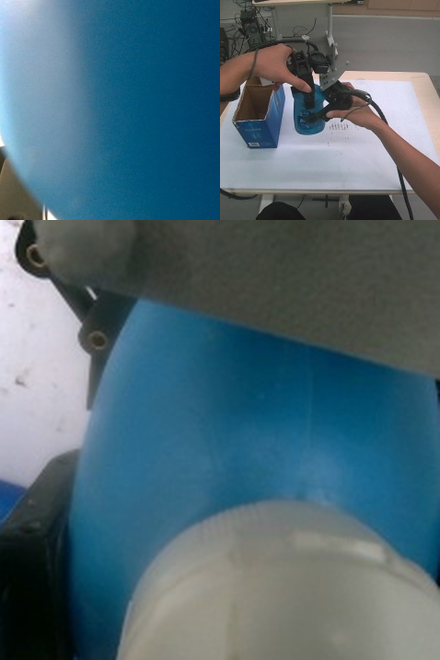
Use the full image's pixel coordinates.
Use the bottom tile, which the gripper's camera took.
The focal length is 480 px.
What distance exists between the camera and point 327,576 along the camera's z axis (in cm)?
5.2

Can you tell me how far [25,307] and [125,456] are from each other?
28.9cm

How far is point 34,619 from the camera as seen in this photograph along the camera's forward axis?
0.241 feet

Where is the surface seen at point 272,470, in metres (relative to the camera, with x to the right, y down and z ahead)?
(0.007, 0.004, 0.067)

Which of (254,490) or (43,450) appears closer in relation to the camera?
(254,490)

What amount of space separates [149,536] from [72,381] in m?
0.288

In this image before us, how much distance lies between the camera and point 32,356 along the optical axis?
32.9 cm

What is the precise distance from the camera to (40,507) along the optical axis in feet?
0.261

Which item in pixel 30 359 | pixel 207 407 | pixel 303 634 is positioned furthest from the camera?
pixel 30 359

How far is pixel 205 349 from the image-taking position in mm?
71

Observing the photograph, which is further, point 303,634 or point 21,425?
point 21,425

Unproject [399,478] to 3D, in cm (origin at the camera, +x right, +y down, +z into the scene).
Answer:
(2.7, 0.6, 7.5)

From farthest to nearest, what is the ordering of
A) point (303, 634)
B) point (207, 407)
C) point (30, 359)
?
point (30, 359) → point (207, 407) → point (303, 634)

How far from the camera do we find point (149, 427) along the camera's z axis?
2.82 inches

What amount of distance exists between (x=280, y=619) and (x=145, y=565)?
0.026 metres

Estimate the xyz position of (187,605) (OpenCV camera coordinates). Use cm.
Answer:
(-0.4, 1.8, 5.2)

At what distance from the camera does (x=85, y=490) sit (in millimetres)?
76

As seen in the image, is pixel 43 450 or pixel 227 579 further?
pixel 43 450

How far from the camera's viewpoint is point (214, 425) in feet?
0.225

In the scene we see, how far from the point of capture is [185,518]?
0.221 ft

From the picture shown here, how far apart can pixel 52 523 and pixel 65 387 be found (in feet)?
0.910

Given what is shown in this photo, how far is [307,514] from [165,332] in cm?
3.5
